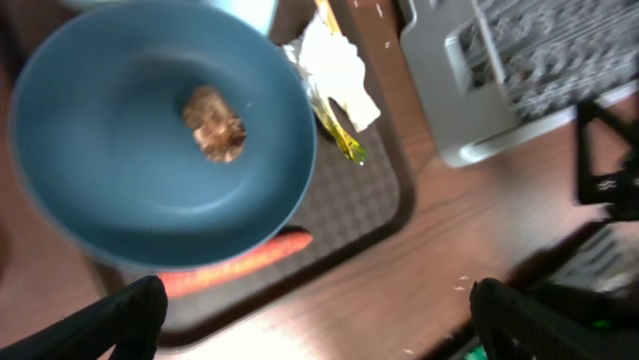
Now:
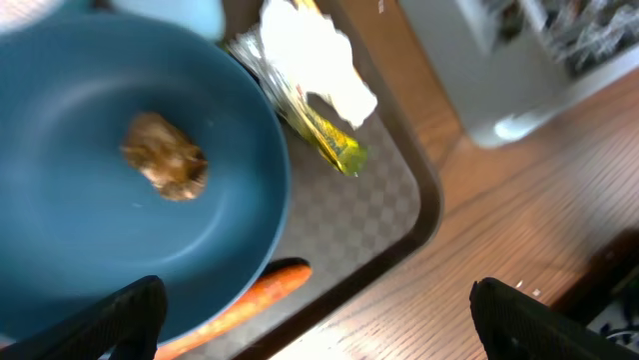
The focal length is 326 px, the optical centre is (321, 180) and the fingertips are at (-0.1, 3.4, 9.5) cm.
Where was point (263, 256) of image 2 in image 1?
[284, 217]
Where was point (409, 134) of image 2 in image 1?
[399, 144]
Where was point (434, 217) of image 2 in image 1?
[410, 212]
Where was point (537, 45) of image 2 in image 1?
[498, 94]
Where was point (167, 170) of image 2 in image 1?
[212, 134]
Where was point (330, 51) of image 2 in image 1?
[349, 71]
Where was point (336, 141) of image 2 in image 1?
[345, 137]
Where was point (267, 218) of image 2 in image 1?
[291, 185]
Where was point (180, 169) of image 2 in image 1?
[223, 135]
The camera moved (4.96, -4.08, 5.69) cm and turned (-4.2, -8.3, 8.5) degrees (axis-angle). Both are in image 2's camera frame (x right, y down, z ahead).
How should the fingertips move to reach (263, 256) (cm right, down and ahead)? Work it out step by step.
Match in image 1: (284, 217)
Lens distortion: small
Without the rotation = (284, 217) rotated by (4.2, 8.3, -8.5) degrees = (335, 194)
Shift in x = 335 - 263 = 72 px
Pixels from centre = 335 - 321 = 14 px
Depth = (focal length * move right - pixels from centre * move ahead) / shift = (326 * 4.96 - 14 * 5.69) / 72 = (1616.96 - 79.66) / 72 = 1537.3 / 72 = 21.4 cm
Right of the camera = (x - centre x) * depth / focal length = (263 - 321) * 21.4 / 326 = -3.8 cm
Down from the camera = (y - centre y) * depth / focal length = (256 - 180) * 21.4 / 326 = 5.0 cm
Offset = (right, down, depth) - fingertips = (-3.8, 5.0, 21.4) - (-0.1, 3.4, 9.5) = (-3.7, 1.6, 11.9) cm
Between the fingers? no
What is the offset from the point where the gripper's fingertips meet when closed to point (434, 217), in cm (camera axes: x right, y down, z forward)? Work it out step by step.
Match in image 1: (410, 212)
Lens distortion: small
Without the rotation = (410, 212) rotated by (4.2, 8.3, -8.5) degrees = (465, 171)
Shift in y = 171 - 217 = -46 px
Pixels from centre = 171 - 180 = -9 px
Depth = (focal length * move down - pixels from centre * move ahead) / shift = (326 * (-4.08) - (-9) * 5.69) / (-46) = (-1330.08 - (-51.21)) / (-46) = -1278.87 / (-46) = 27.8 cm
Right of the camera = (x - centre x) * depth / focal length = (434 - 321) * 27.8 / 326 = 9.6 cm
Down from the camera = (y - centre y) * depth / focal length = (217 - 180) * 27.8 / 326 = 3.2 cm
Offset = (right, down, depth) - fingertips = (9.6, 3.2, 27.8) - (-0.1, 3.4, 9.5) = (9.7, -0.2, 18.3) cm
Between the fingers? no
